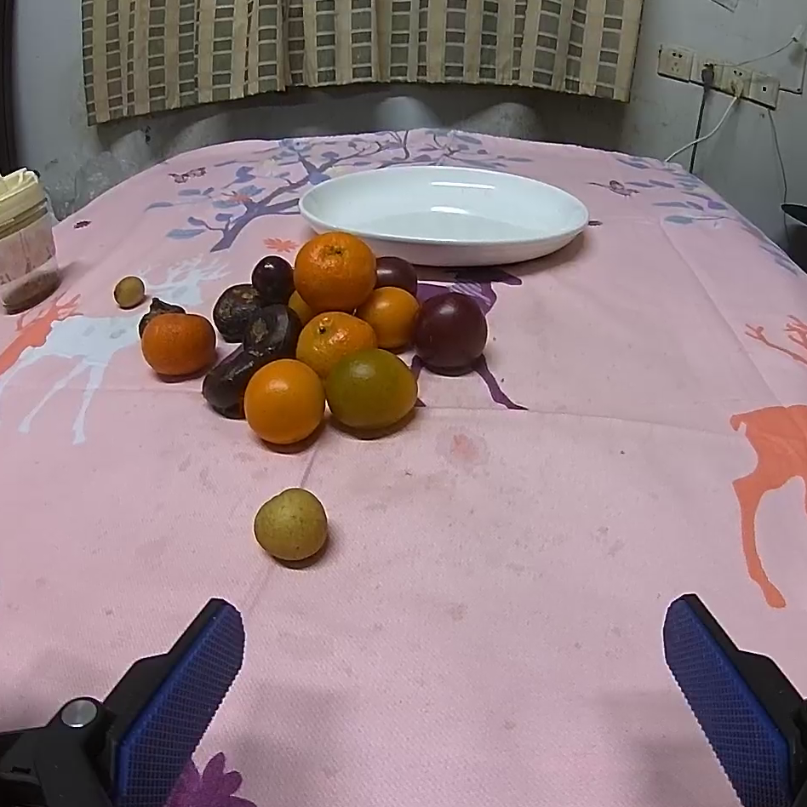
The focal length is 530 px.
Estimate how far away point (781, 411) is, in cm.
26.3
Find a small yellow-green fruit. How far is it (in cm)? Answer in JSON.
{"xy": [289, 525], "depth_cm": 17.3}
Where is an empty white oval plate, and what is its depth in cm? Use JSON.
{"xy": [445, 214], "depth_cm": 46.8}
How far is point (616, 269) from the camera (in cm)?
39.2
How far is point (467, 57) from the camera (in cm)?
93.5
